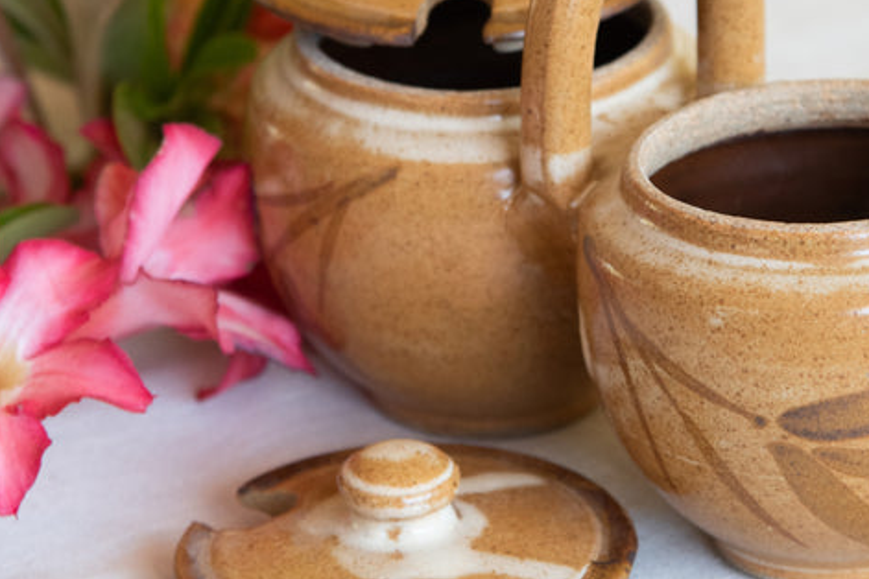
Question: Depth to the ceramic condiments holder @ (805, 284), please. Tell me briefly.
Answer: Maybe 0.492 m.

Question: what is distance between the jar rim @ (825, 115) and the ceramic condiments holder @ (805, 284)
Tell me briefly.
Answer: Around 0.069 m.

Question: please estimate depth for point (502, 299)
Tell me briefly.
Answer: Depth: 0.564 m.

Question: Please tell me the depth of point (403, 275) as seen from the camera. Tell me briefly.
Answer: Looks like 0.565 m.

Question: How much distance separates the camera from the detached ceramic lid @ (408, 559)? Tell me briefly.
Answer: Around 0.523 m.

